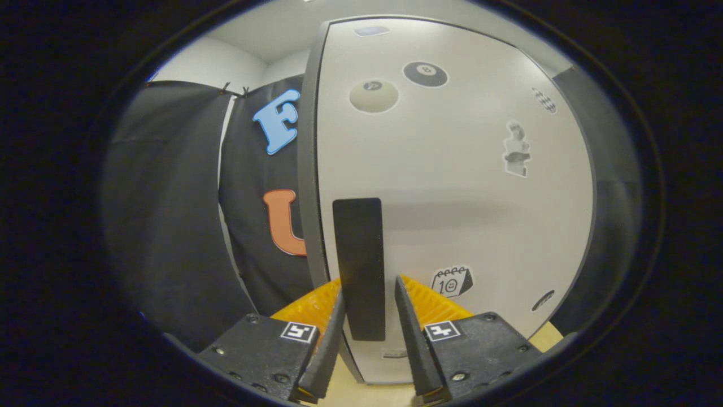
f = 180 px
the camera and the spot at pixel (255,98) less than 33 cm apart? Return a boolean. false
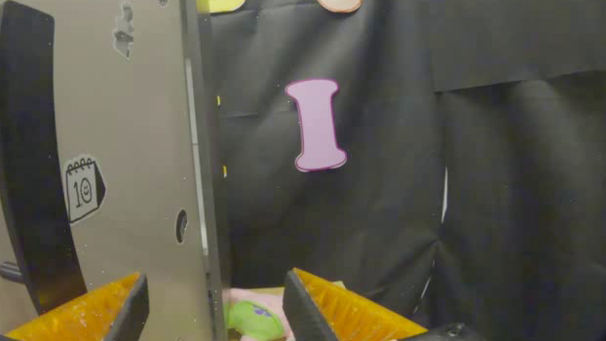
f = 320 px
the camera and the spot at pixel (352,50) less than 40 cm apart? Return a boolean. false
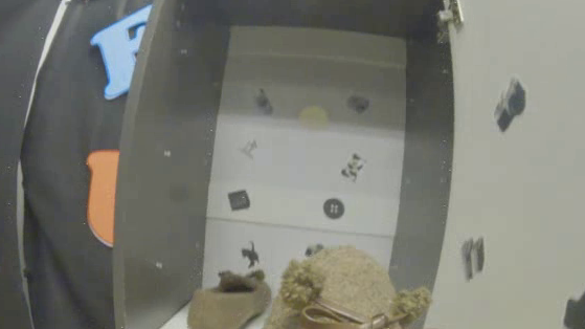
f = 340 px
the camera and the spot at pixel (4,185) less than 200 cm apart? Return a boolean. true
